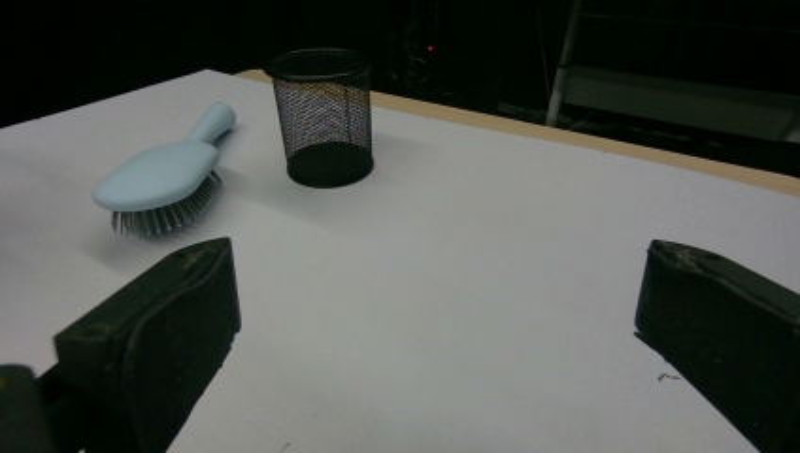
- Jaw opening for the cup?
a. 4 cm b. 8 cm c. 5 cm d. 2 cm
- b
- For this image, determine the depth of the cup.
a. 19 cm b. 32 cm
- b
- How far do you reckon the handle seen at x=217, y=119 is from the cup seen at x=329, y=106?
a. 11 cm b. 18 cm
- b
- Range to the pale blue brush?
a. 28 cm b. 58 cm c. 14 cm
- a
